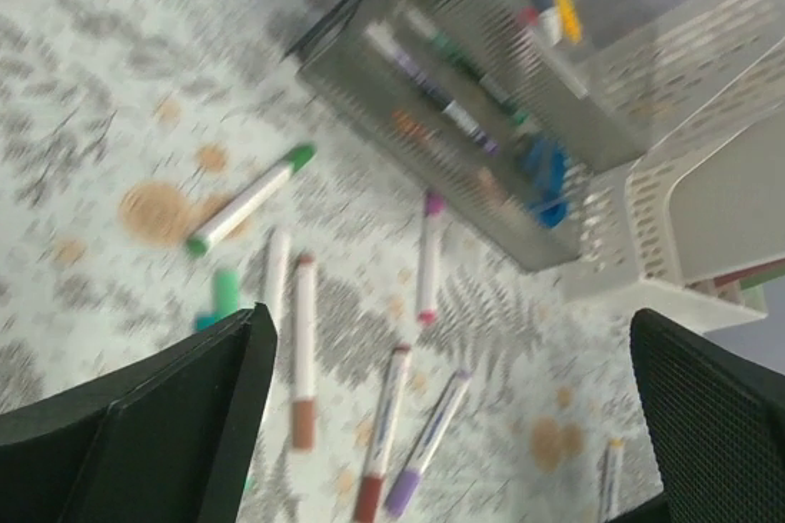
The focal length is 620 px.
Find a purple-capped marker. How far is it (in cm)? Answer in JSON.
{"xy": [406, 485], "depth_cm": 41.3}
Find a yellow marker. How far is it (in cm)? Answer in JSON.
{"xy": [569, 20], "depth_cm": 53.8}
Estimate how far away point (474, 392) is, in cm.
49.4
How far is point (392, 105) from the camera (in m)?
0.424
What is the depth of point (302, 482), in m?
0.367
